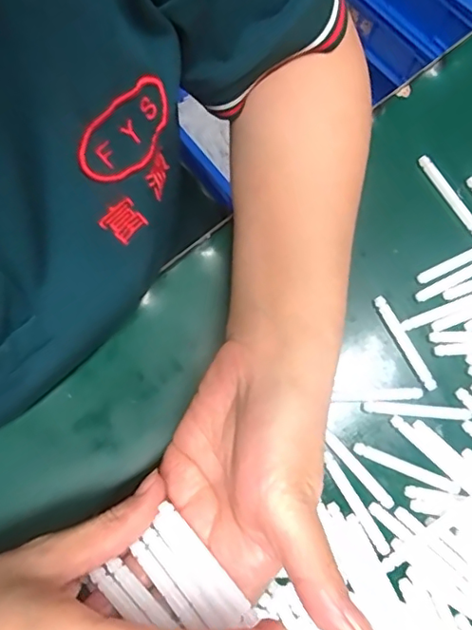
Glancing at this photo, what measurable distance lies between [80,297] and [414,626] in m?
0.227

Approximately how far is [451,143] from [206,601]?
285 millimetres

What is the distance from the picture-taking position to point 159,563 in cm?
22.0

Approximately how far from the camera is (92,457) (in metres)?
0.282

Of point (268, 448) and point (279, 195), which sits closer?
point (268, 448)

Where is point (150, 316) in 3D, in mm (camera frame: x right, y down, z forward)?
(-49, 1, 308)

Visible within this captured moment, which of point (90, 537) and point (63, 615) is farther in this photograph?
point (90, 537)

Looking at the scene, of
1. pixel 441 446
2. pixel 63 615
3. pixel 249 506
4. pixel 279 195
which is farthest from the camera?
pixel 441 446

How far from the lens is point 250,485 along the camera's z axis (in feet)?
0.648

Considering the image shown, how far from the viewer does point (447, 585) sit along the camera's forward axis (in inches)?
10.72

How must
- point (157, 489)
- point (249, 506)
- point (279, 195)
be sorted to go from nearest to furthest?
point (249, 506), point (157, 489), point (279, 195)

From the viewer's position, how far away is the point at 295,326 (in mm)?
231

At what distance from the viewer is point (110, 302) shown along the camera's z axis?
0.859 feet

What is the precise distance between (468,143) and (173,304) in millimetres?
205

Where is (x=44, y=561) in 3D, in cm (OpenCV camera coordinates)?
(-7.4, 9.5, 20.7)

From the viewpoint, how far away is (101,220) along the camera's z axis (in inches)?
9.07

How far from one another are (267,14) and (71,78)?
114 millimetres

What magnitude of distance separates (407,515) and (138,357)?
6.52 inches

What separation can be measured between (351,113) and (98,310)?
0.166 meters

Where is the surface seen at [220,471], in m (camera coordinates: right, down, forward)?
(-0.007, 0.068, 0.233)

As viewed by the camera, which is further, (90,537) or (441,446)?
(441,446)

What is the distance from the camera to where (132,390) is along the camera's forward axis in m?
0.296

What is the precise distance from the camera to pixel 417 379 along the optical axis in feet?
0.977
